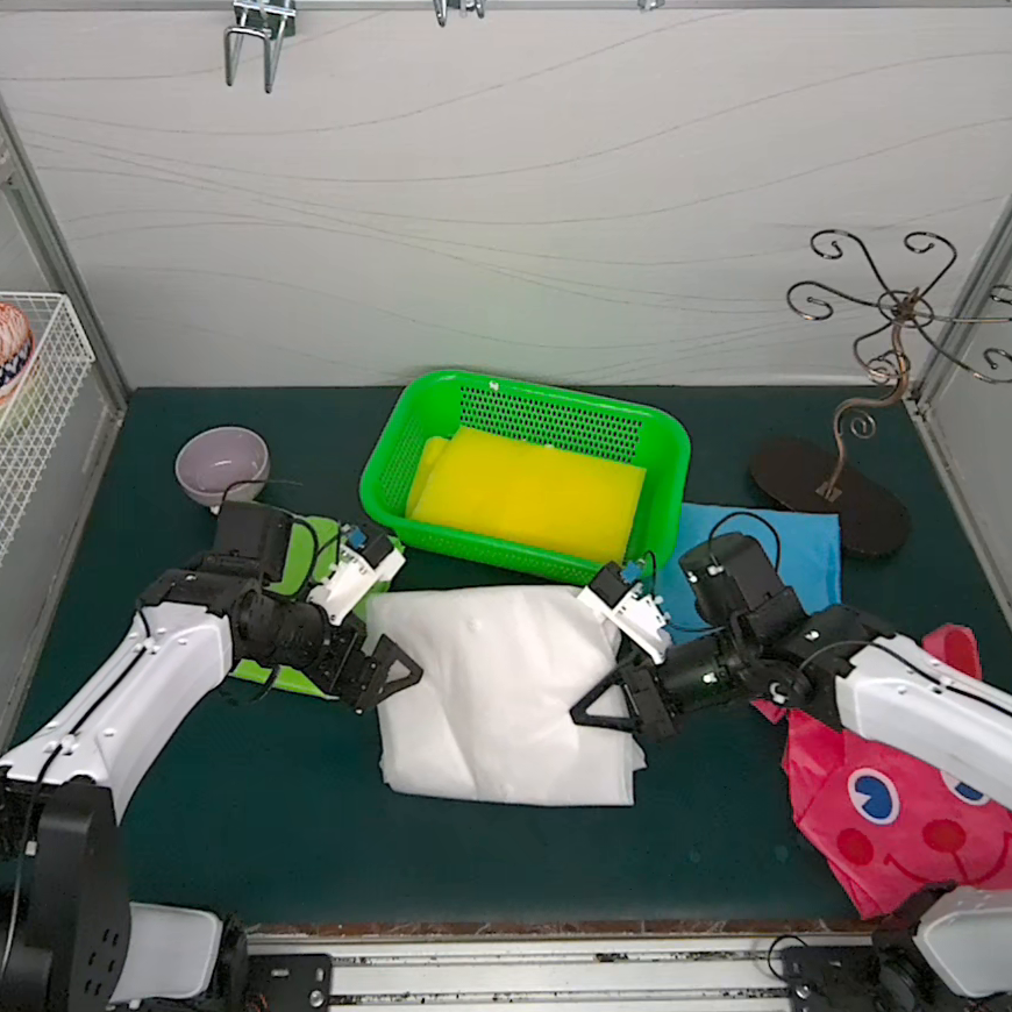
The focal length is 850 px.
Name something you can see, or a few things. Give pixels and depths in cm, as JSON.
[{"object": "dark metal jewelry stand", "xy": [845, 497], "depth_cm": 109.7}]
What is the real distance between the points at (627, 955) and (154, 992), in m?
0.423
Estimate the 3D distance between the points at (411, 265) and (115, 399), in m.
0.487
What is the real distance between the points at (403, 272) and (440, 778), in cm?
63.4
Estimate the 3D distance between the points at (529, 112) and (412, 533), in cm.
50.1
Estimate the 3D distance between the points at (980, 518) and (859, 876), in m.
0.568
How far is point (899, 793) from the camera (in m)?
0.852
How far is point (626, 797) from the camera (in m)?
0.732
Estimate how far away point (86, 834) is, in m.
0.422
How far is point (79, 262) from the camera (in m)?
1.084
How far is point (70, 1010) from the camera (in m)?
0.418
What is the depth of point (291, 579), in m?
0.747
